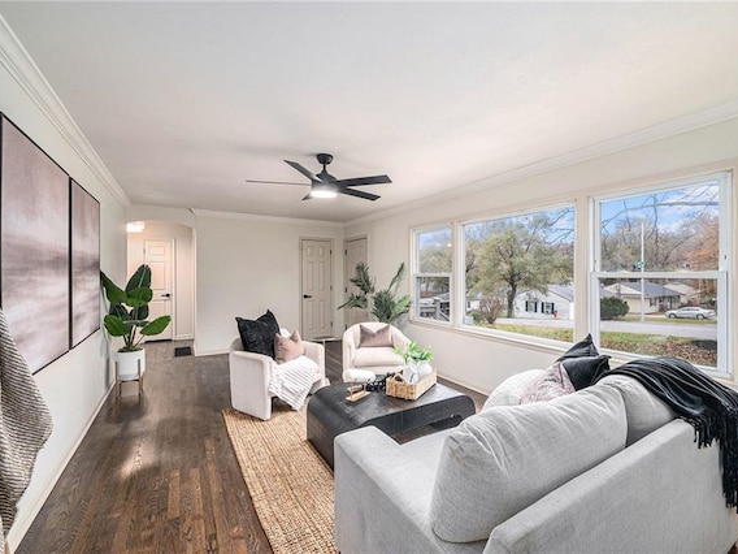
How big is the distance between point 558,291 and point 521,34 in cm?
243

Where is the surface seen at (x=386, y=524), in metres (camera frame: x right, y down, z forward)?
(0.06, 0.84, 1.20)

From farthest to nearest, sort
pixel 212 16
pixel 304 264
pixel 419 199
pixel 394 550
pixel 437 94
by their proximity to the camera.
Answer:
1. pixel 304 264
2. pixel 419 199
3. pixel 437 94
4. pixel 212 16
5. pixel 394 550

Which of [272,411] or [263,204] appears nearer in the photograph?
[272,411]

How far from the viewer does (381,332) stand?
4.15 m

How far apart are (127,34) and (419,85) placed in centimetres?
136

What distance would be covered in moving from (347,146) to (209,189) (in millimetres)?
2271

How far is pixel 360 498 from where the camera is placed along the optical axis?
4.44 feet

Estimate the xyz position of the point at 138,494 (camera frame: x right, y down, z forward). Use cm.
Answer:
(-135, 128, 213)

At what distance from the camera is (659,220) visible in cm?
256

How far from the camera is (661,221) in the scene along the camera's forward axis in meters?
2.55

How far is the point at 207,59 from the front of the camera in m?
1.72

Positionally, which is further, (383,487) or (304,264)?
(304,264)

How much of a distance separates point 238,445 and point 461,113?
9.34 ft

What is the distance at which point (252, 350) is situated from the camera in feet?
11.1

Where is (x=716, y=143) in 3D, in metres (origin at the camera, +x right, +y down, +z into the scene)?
(2.23, -0.85, 2.18)

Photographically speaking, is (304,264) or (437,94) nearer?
(437,94)

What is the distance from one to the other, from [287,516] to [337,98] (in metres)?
2.34

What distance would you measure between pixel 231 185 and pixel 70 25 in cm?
258

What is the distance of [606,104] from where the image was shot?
2117 millimetres

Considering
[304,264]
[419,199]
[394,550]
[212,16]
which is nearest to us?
[394,550]

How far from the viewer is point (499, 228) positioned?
386 centimetres

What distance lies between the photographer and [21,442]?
44.2 inches
